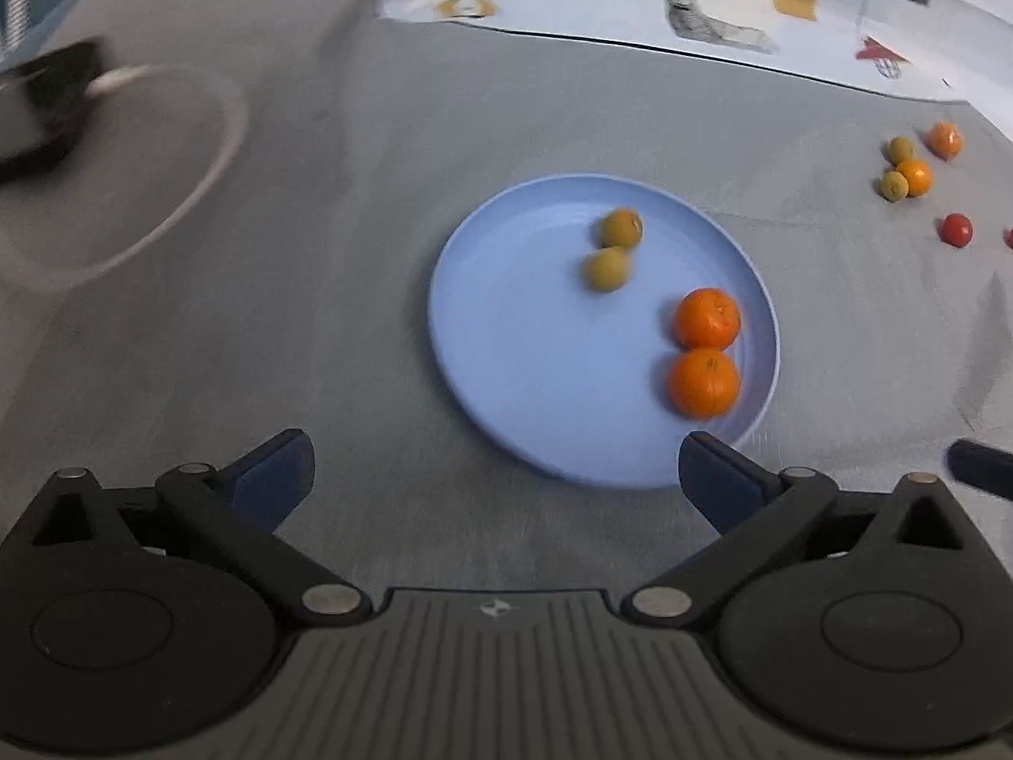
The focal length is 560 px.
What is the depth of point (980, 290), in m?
0.343
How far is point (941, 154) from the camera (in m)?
0.426
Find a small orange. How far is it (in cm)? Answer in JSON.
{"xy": [703, 380], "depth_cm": 26.8}
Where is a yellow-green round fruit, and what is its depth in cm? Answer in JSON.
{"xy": [606, 270], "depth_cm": 31.1}
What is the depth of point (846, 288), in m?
0.339
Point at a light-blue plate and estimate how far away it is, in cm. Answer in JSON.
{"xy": [556, 366], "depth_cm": 29.3}
